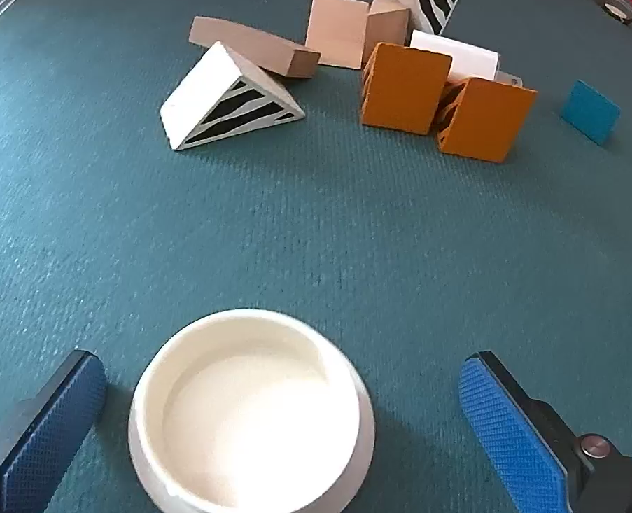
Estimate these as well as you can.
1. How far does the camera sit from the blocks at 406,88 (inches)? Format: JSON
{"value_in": 6.5}
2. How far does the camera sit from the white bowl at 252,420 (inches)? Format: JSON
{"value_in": 4.0}
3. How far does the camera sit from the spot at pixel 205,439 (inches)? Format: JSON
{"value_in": 3.9}
